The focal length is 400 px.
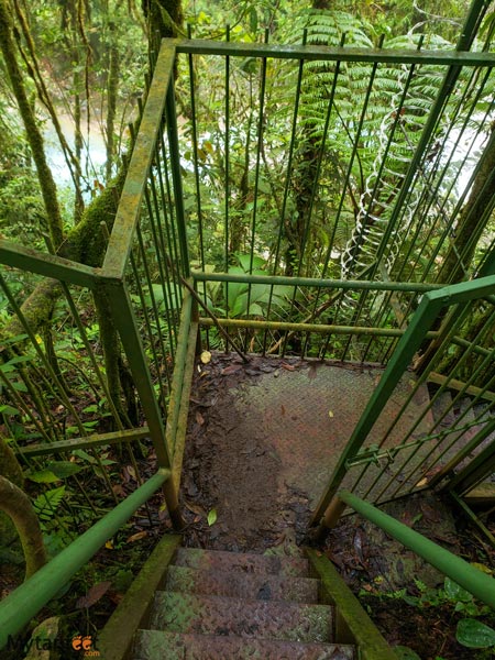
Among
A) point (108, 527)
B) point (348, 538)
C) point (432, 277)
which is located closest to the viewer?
point (108, 527)

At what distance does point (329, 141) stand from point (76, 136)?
13.6 ft

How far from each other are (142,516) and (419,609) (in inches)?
70.2

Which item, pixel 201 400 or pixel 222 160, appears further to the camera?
pixel 222 160

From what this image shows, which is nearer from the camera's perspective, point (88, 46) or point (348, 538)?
point (348, 538)

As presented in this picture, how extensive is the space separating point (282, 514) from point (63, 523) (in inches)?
53.3

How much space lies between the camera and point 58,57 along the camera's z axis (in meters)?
11.4

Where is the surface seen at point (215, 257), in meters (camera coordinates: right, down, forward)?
(-0.45, -1.01, 5.62)

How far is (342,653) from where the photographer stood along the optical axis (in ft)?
5.59

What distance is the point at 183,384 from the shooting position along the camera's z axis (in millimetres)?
2723

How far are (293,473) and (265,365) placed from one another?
902mm

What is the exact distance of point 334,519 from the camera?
2309 millimetres

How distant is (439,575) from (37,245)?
5593mm

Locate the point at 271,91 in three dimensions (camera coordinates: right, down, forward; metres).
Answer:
(0.22, -2.25, 3.80)

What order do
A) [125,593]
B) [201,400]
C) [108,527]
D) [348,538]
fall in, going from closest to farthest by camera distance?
1. [108,527]
2. [125,593]
3. [348,538]
4. [201,400]

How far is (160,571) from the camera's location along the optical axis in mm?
2084

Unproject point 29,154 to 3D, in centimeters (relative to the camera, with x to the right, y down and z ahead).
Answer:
(-342, -275, 632)

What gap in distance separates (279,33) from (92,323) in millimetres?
4203

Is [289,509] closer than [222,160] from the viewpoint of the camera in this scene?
Yes

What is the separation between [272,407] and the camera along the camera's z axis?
3.16 m

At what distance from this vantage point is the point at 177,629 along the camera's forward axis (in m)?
1.92

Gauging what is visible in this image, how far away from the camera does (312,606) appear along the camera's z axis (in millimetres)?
2041

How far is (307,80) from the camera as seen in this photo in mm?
3494
